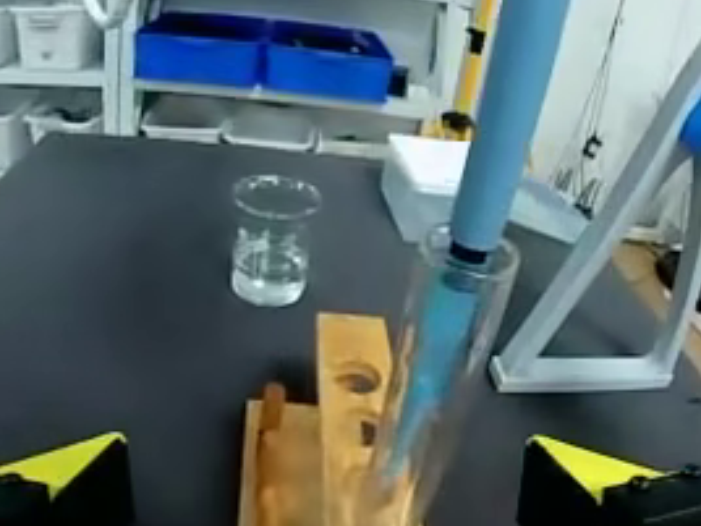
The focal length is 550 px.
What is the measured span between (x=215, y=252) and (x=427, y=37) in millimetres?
2019

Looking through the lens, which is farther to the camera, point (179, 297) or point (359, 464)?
point (179, 297)

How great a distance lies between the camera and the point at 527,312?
46.3cm

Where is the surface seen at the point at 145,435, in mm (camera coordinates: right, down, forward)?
(-118, 101, 294)

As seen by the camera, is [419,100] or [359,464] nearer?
[359,464]

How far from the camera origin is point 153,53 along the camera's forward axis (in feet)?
5.200

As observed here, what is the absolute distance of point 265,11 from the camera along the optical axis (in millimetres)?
2093

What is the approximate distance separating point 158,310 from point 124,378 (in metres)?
0.075

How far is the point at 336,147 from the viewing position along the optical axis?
208.4 cm

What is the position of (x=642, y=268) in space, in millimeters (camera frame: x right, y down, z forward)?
(1360, 30, 2319)

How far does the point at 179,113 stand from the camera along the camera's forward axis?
6.566 ft

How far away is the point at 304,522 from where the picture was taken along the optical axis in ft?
0.803

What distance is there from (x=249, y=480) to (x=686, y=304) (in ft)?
1.070

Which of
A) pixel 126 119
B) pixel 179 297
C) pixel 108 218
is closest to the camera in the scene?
pixel 179 297

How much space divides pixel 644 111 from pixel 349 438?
110.22 inches

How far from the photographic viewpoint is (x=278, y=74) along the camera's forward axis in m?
1.662

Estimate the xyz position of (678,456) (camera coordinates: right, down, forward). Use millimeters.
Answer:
(239, 141, 332)

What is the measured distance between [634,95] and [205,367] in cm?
268.2

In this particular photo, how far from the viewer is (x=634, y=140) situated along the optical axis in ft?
8.225

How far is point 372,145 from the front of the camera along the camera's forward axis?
218.6cm

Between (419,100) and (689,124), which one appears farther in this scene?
(419,100)

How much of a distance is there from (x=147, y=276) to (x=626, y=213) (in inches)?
13.93

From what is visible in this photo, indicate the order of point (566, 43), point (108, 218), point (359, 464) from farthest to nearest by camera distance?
point (566, 43) → point (108, 218) → point (359, 464)
